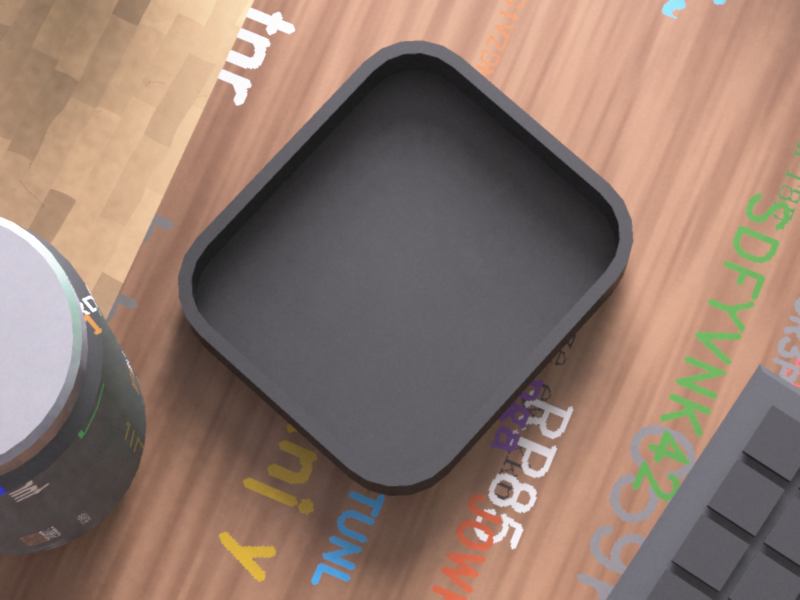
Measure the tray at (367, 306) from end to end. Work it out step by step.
Actual size ≈ 11.5 cm
Edge pixels: (274, 409), (535, 121)
Size in the image = √((535 - 274)² + (409 - 121)²) = 389 px
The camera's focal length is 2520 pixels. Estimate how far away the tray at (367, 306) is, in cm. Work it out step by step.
Distance = focal length · actual size / size in the image = 2520 · 11.5 / 389 = 74.5 cm
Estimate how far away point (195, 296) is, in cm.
74.6
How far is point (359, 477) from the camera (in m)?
0.726
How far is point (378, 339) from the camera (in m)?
0.747
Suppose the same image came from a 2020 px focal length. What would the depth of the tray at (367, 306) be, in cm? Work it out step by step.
Distance = focal length · actual size / size in the image = 2020 · 11.5 / 389 = 59.7 cm
